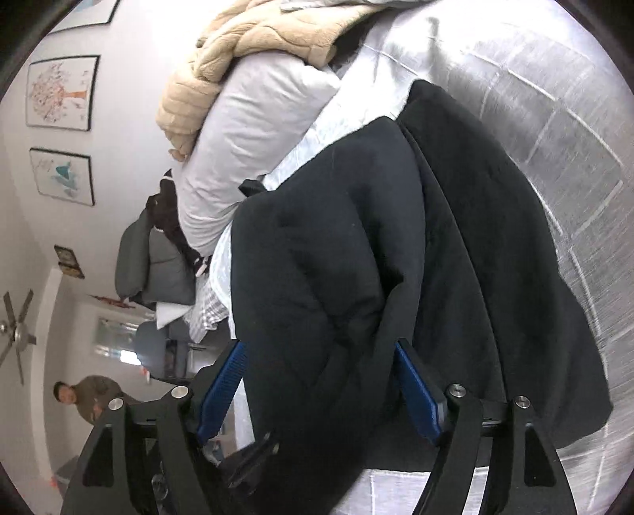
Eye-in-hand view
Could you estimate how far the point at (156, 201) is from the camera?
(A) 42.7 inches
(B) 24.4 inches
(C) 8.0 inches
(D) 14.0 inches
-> (A)
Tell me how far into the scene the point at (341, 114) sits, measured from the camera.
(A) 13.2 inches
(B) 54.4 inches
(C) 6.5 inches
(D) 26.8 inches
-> (A)
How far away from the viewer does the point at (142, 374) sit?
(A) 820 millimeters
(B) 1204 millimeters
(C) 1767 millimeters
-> (C)
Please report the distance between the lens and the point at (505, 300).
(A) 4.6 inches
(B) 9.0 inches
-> (A)
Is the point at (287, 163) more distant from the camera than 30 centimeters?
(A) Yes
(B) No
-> (A)
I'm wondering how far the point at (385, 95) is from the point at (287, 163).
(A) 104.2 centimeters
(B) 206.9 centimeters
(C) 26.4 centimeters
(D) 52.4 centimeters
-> (C)
